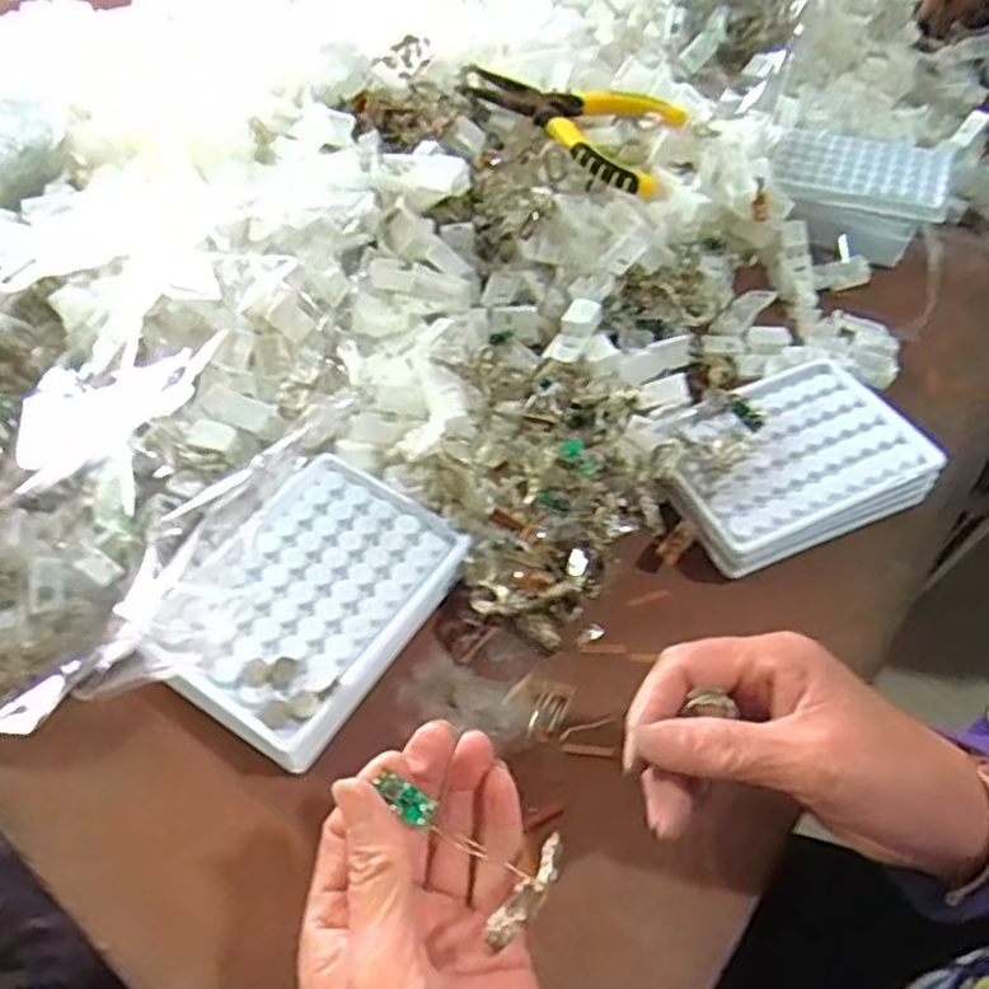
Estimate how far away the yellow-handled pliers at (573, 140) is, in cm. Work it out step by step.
Opposite edges: (466, 69), (658, 193)
Actual size parallel to the image plane ~ 16.1 cm
Size in pixels = sqrt((658 - 466)**2 + (193 - 69)**2) = 229 px
Focal length ~ 790 px
Distance = focal length * actual size / size in pixels = 790 * 16.1 / 229 = 55.5 cm
